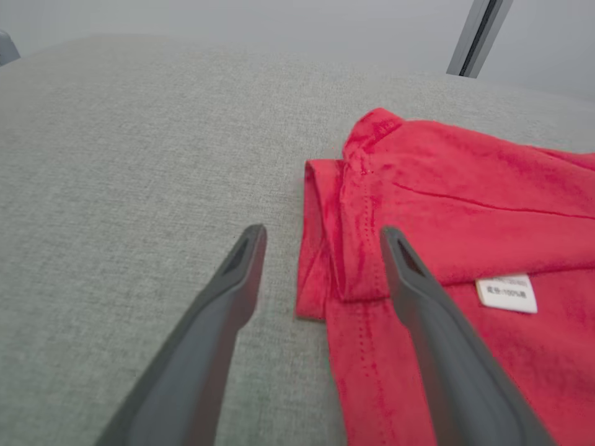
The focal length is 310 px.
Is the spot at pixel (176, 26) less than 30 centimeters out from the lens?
Nope.

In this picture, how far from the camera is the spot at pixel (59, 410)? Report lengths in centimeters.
Around 11 centimeters.

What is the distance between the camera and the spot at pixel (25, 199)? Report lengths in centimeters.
Around 16 centimeters.

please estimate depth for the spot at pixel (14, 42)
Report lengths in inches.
Around 28 inches.

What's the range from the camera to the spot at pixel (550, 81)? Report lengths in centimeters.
Around 56 centimeters.

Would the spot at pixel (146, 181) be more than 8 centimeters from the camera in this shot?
Yep.

